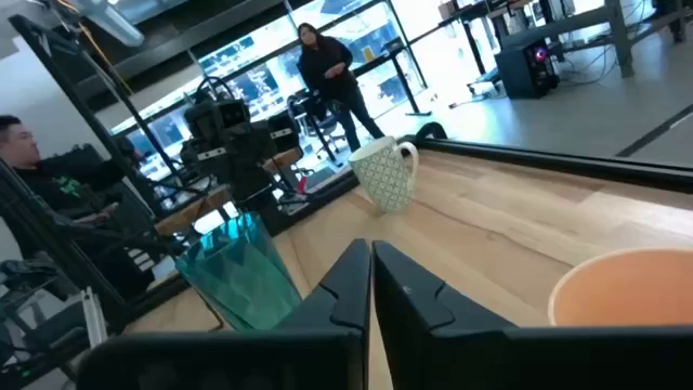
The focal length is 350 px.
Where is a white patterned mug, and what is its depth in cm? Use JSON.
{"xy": [386, 178], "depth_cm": 55.7}
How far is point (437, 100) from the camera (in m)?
4.649
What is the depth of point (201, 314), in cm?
58.5
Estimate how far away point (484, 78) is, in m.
4.054
